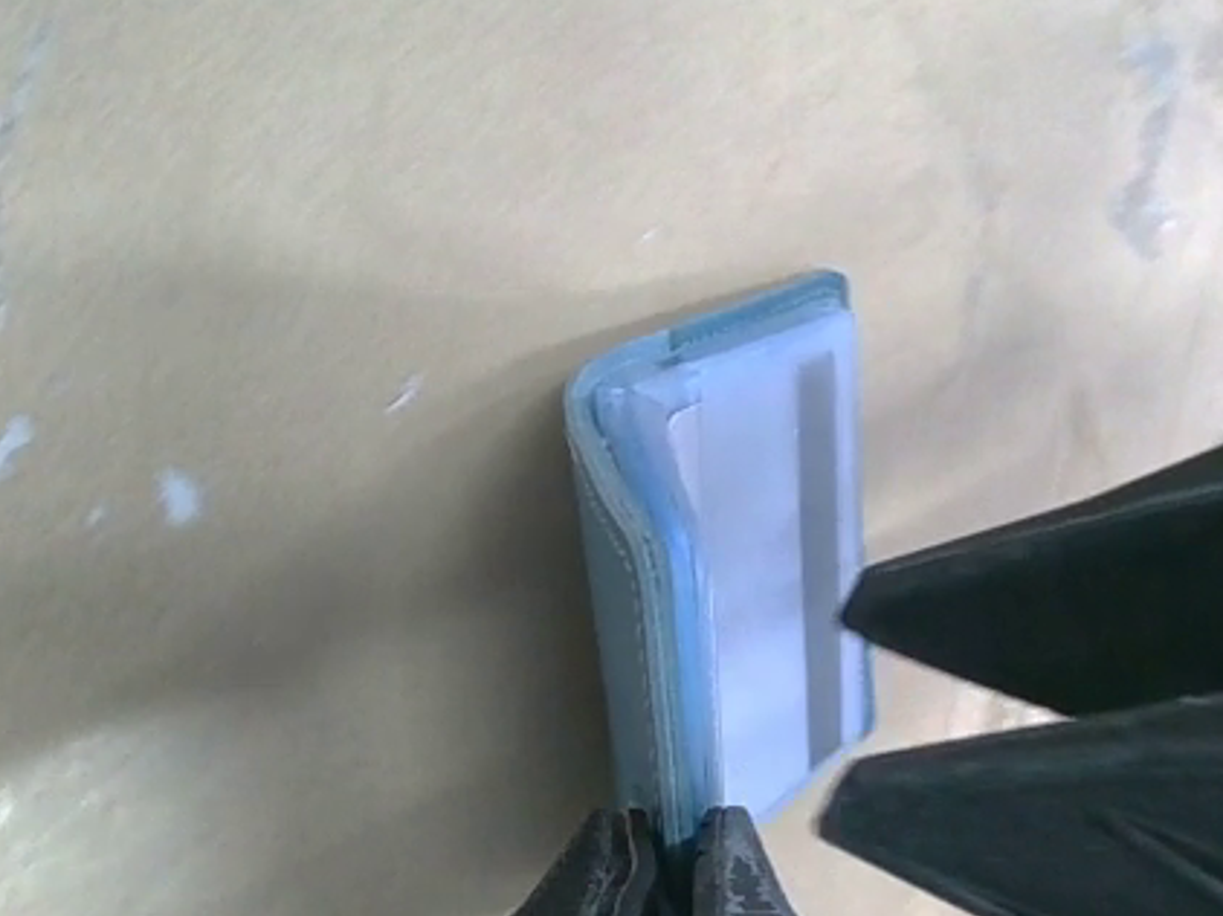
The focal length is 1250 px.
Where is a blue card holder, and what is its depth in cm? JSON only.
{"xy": [711, 413], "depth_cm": 20.3}
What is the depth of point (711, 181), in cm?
22.2
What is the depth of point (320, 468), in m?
0.178
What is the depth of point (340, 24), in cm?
16.8
